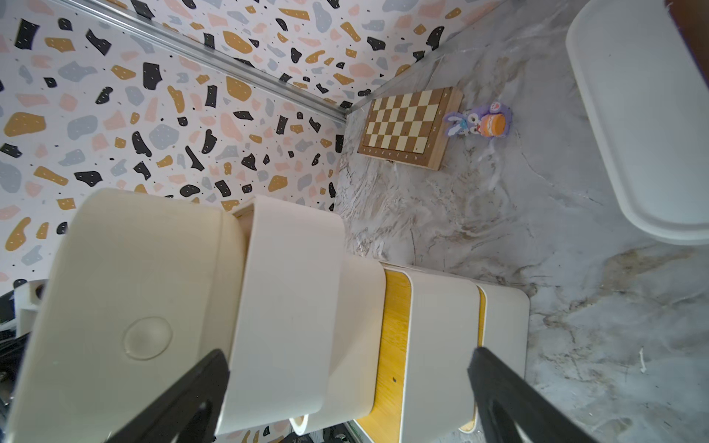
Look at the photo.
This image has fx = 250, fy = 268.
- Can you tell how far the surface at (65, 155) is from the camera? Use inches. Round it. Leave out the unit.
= 21
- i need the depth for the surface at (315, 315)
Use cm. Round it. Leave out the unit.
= 16
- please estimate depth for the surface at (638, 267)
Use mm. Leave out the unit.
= 217
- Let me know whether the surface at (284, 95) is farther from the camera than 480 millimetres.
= yes
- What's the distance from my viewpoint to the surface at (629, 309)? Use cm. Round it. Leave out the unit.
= 22
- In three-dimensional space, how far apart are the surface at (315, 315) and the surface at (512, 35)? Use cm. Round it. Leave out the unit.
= 43
